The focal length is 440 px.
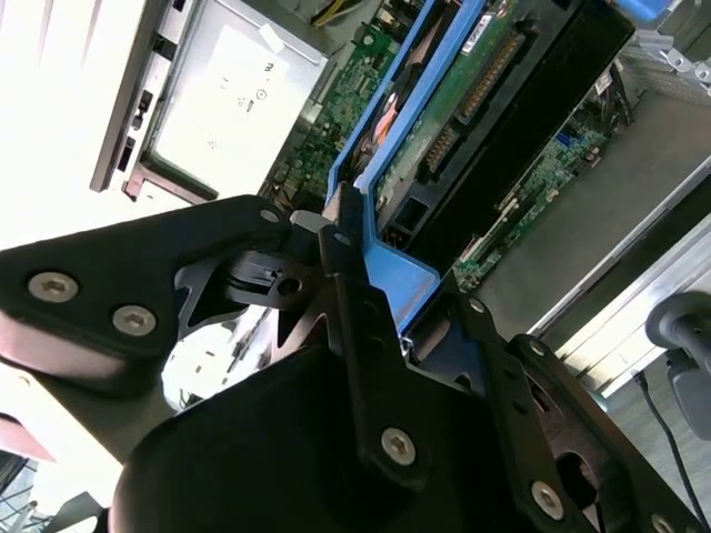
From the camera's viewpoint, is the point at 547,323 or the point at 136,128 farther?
the point at 547,323

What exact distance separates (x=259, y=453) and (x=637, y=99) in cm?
46.9

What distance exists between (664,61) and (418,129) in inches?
9.79

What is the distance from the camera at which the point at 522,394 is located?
92 mm

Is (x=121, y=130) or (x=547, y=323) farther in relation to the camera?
(x=547, y=323)

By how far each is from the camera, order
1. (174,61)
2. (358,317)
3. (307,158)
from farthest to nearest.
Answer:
1. (307,158)
2. (174,61)
3. (358,317)

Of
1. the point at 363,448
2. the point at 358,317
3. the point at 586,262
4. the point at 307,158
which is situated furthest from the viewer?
the point at 307,158

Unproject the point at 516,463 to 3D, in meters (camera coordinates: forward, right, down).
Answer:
(0.073, 0.027, 0.033)

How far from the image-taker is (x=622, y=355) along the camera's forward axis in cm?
55.8

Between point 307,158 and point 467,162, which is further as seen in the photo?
point 307,158

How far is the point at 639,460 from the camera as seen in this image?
0.306 feet

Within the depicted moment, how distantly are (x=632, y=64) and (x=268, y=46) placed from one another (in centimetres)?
28.9

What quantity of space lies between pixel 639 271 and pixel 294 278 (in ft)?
0.95

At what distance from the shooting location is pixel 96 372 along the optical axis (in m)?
0.07

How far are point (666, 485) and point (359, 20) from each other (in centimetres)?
39.7

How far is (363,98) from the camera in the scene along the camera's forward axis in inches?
16.08

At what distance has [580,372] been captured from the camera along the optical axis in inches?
22.55

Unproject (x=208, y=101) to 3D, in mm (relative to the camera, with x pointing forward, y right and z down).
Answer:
(281, -93, -103)

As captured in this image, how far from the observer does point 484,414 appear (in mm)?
86

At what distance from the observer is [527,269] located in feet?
1.38

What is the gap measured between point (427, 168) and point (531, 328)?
0.835 feet

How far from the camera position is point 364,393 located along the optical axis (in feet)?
0.23

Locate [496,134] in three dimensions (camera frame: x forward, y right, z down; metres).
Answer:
(0.122, 0.040, -0.036)
